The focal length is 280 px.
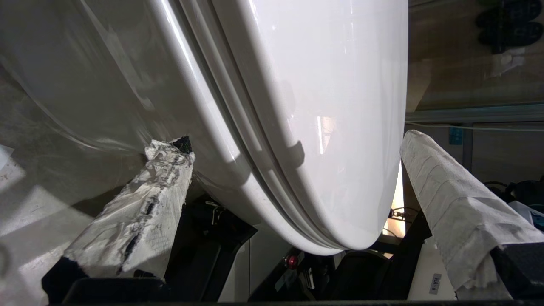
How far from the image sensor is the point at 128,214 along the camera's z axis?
0.085m

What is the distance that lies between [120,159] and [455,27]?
1.471 meters

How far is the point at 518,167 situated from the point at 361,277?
0.976m

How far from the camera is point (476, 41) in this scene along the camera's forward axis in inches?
48.82

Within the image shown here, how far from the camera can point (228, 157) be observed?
7.37 inches

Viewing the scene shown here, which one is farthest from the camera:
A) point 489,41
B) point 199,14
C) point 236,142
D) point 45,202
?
point 489,41

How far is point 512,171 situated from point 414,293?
1.001 metres

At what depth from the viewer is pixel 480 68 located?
49.22 inches

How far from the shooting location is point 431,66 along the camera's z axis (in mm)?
1366

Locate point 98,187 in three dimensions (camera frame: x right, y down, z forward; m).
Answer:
(-0.317, 0.059, 0.509)

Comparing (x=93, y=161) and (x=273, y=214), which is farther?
(x=93, y=161)

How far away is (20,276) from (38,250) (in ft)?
0.128

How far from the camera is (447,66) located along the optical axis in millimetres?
1328

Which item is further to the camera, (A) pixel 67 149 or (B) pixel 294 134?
(A) pixel 67 149

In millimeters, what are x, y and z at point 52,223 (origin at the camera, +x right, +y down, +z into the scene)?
(-362, 112, 458)

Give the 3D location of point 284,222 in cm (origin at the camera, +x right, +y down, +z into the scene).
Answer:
(1.0, 5.5, 23.2)

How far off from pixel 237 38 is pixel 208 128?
0.057 m

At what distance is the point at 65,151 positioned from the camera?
0.477 m

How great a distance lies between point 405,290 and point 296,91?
0.352 metres

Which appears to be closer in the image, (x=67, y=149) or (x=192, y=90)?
(x=192, y=90)

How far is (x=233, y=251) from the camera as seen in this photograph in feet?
1.442

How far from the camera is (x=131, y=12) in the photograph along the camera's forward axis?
147 millimetres

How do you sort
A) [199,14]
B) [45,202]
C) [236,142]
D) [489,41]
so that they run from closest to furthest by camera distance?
[199,14] → [236,142] → [45,202] → [489,41]
